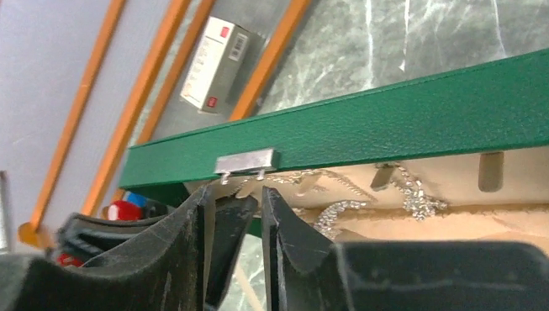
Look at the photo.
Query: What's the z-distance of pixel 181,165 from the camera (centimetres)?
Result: Depth: 19.1cm.
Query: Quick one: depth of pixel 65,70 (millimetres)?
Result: Approximately 606mm.
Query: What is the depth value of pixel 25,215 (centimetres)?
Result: It's 56.4cm away.
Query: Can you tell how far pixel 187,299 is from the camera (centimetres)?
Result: 9.1cm or so.
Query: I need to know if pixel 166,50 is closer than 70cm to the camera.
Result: yes
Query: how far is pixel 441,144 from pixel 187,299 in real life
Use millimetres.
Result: Best guess: 85mm.
